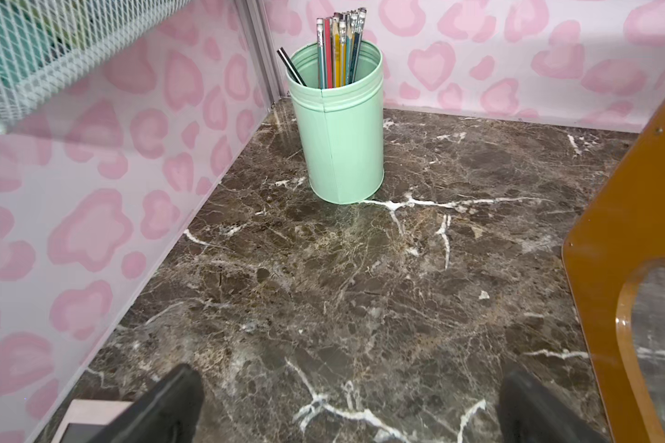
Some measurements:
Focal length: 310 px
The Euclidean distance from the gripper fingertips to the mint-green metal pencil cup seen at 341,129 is 256 mm.
